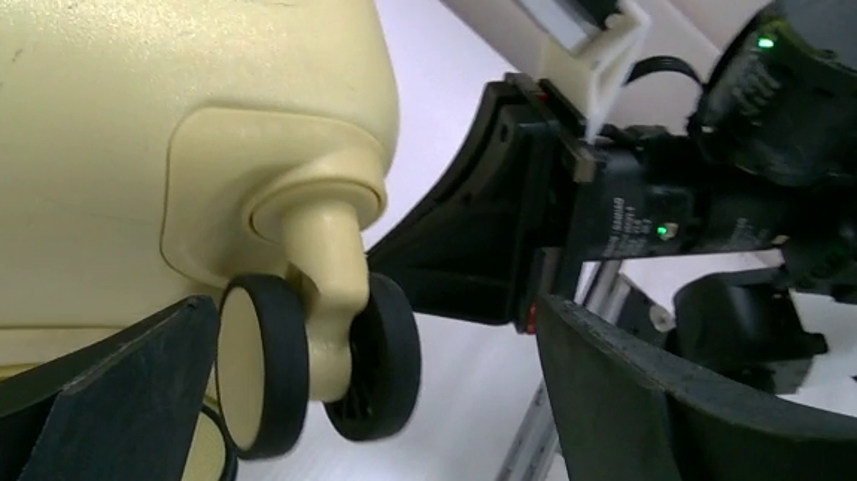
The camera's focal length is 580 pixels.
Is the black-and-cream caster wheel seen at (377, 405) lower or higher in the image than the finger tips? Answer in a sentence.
The black-and-cream caster wheel seen at (377, 405) is lower in the image.
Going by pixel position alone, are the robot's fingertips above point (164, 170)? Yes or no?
No.
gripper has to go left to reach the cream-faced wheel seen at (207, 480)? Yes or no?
yes
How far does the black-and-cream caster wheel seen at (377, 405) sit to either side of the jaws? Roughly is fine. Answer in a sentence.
For the fingers to line up with the black-and-cream caster wheel seen at (377, 405), the hand should shift 3 mm right.
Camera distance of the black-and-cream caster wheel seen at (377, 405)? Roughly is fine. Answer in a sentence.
The estimated depth of the black-and-cream caster wheel seen at (377, 405) from the camera is 173 mm.
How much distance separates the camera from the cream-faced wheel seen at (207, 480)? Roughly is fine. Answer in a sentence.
The z-distance from the camera to the cream-faced wheel seen at (207, 480) is 282 mm.
